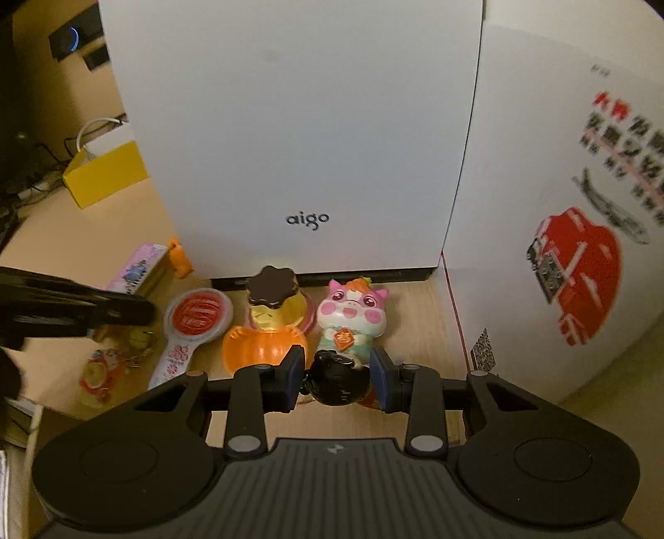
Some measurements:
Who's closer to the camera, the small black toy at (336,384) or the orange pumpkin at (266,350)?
The small black toy.

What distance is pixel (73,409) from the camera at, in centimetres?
21.5 centimetres.

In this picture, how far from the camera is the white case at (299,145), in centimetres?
17.4 centimetres.

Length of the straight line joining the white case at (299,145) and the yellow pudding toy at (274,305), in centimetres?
10.2 centimetres.

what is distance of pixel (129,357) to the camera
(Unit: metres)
0.220 metres.

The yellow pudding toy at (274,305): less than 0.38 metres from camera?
Yes.

